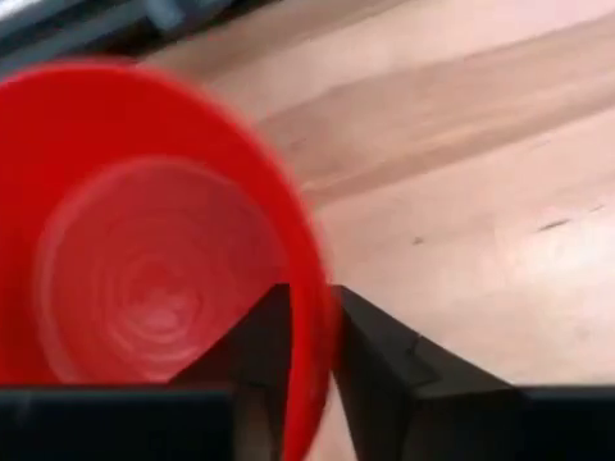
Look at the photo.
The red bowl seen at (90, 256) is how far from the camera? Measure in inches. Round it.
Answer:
5 in.
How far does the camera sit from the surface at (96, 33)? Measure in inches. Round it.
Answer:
5 in.
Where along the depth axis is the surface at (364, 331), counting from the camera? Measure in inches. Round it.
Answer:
3 in.
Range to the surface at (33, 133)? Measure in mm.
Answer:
110 mm.
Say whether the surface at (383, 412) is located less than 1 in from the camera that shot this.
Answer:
No.
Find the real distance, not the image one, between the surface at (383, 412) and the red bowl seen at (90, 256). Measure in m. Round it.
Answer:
0.10 m.
